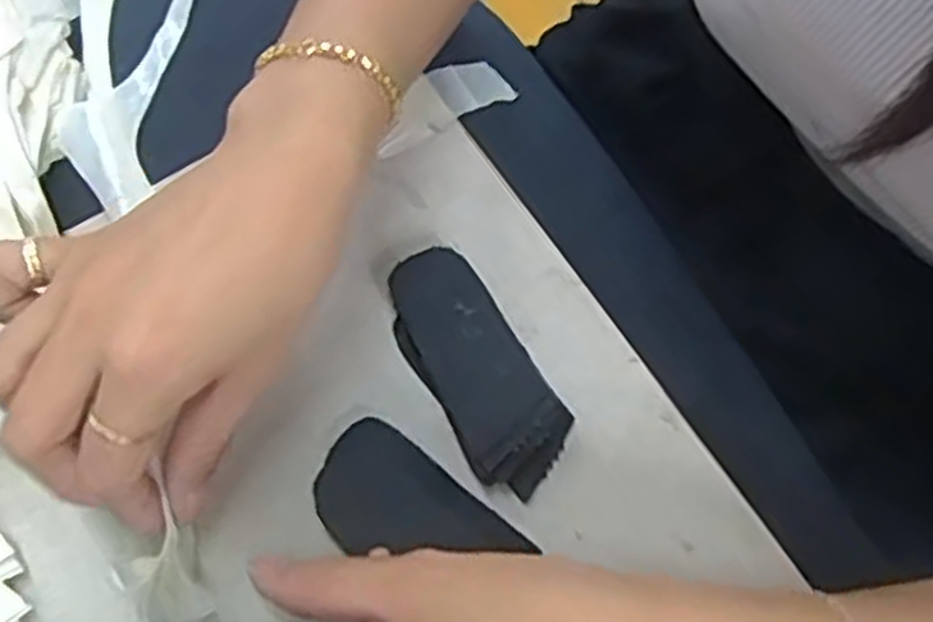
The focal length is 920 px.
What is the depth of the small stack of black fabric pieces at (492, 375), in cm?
33.0
